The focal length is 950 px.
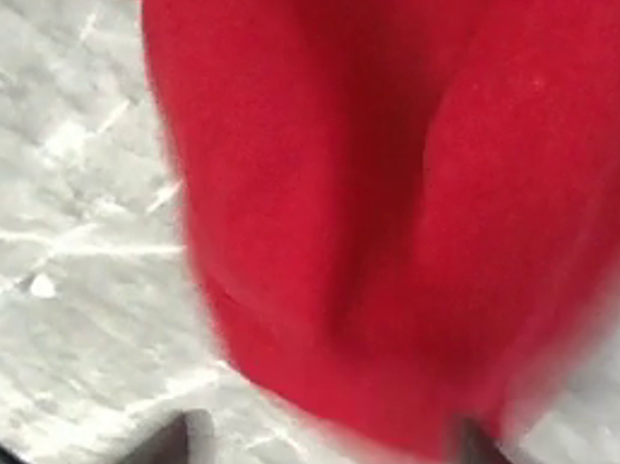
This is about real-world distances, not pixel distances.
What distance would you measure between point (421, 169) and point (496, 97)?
0.082 ft

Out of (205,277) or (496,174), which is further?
(205,277)

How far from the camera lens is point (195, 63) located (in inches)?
7.39

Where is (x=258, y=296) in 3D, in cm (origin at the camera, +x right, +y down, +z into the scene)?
(-1.1, 1.4, 20.5)

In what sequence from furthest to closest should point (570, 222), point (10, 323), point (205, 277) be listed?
1. point (10, 323)
2. point (205, 277)
3. point (570, 222)

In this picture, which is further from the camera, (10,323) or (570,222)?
(10,323)

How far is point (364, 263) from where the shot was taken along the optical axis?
0.648 ft

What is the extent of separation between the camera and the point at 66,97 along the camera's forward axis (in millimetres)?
241

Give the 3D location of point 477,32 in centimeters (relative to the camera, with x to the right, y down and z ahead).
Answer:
(3.2, -3.8, 18.3)

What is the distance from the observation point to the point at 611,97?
0.544 ft

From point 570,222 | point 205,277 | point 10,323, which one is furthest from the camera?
point 10,323

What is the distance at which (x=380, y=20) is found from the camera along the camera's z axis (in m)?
0.192

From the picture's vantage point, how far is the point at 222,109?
18.9 centimetres

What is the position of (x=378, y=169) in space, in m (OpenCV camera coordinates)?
(0.014, -0.012, 0.193)

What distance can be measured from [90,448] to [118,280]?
6.9cm

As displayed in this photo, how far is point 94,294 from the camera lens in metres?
0.268

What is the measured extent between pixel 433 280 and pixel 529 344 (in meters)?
0.024

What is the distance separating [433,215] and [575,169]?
31 mm

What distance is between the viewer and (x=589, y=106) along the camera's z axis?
0.546 ft

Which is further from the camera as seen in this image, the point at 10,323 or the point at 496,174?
the point at 10,323

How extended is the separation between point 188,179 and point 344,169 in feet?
0.113

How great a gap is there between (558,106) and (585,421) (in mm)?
94

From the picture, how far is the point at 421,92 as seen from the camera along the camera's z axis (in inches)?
7.71
